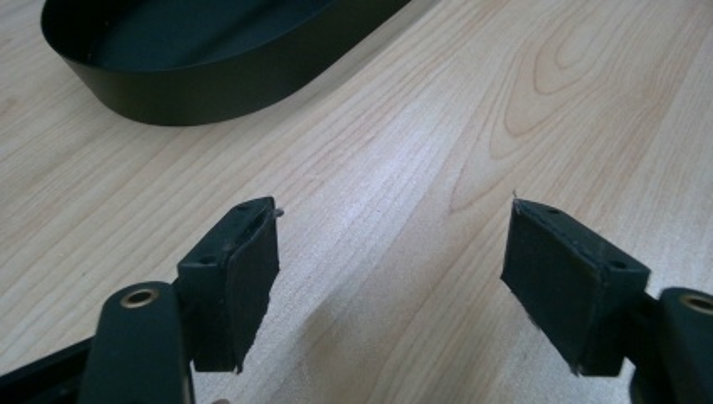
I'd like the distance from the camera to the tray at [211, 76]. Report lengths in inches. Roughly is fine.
I'd estimate 6 inches.
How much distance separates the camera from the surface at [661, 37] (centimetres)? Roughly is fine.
I'd say 18 centimetres.
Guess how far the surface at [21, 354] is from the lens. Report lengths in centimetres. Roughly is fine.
Roughly 12 centimetres from the viewpoint.
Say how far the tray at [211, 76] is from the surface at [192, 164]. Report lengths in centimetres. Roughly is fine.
Estimated: 4 centimetres.
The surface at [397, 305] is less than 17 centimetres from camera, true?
Yes.
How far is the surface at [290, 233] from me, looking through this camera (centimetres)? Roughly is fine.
That's 14 centimetres.
